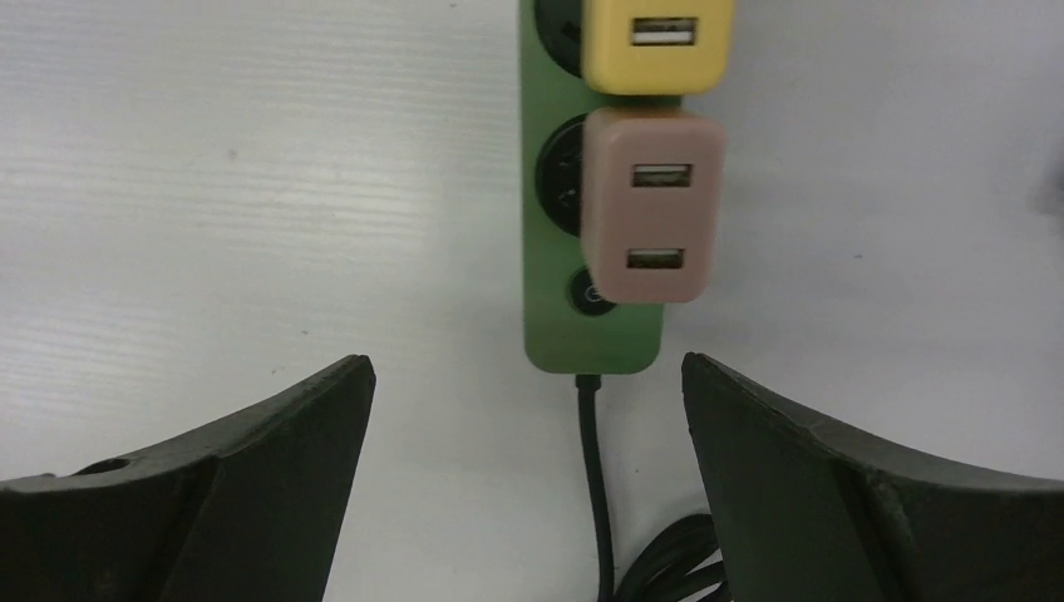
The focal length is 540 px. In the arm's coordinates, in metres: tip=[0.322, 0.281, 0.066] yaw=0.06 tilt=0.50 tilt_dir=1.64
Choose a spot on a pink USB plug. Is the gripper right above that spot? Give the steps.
Pink USB plug: at (651, 147)
Spot straight below the gripper: (524, 318)
Gap right in the picture ≈ 0.027 m
Gap up in the picture ≈ 0.060 m
Picture right, in the arm's axes = (cos(yaw), sin(yaw)) = (cos(0.06), sin(0.06)) = (0.998, 0.060)
Picture up, in the arm's axes = (-sin(yaw), cos(yaw)) = (-0.060, 0.998)
Move = gap right × picture right + gap up × picture up = 0.027 × (0.998, 0.060) + 0.060 × (-0.060, 0.998) = (0.023, 0.061) m
Goal = tip + move = (0.322, 0.281) + (0.023, 0.061) = (0.345, 0.342) m
Length of the move = √(0.023² + 0.061²) = 0.065 m
Lined up (within 0.02 m)? 0.065 ≥ 0.02, so no
